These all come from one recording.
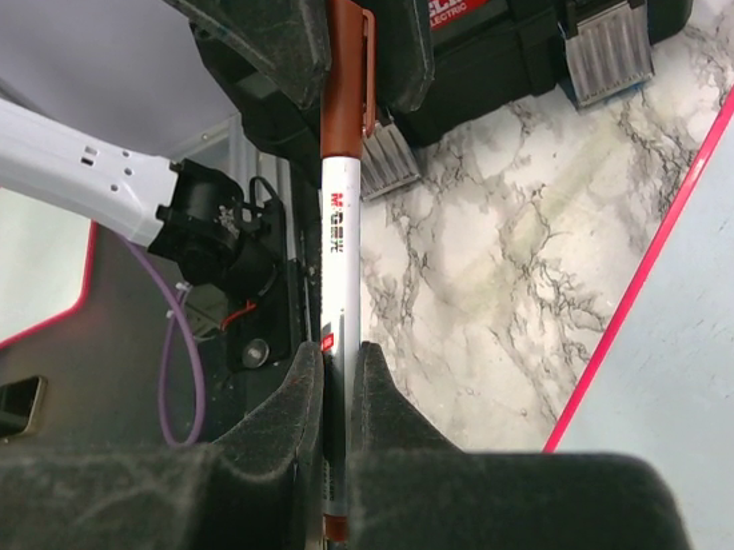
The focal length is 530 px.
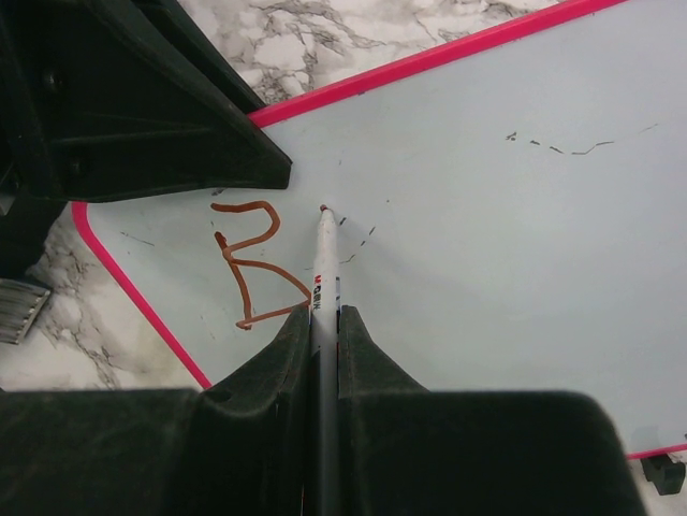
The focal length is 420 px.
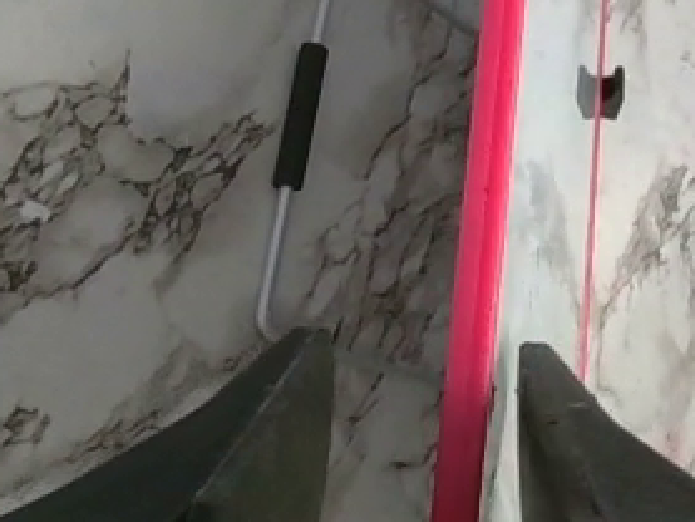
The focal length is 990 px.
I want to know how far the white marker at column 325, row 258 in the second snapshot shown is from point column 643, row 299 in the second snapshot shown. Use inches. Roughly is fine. 7
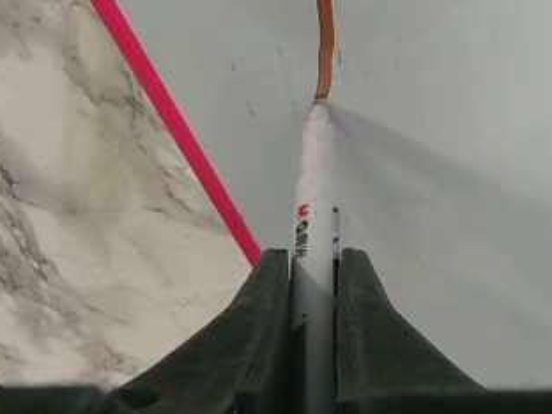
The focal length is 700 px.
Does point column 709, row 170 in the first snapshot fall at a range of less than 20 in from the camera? Yes
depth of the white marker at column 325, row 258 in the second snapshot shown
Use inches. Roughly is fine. 6
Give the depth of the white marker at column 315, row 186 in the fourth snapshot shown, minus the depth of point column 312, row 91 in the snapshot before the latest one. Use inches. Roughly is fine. -8
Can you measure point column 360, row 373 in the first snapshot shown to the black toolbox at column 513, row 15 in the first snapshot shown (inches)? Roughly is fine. 15
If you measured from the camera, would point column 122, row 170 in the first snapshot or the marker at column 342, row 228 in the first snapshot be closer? marker at column 342, row 228 in the first snapshot
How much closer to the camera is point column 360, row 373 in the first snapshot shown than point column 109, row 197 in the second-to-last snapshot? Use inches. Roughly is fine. 7
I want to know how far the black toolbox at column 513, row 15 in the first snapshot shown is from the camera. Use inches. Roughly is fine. 16
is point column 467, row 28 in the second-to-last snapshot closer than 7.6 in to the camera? No
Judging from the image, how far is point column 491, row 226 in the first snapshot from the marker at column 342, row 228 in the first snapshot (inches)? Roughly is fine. 14
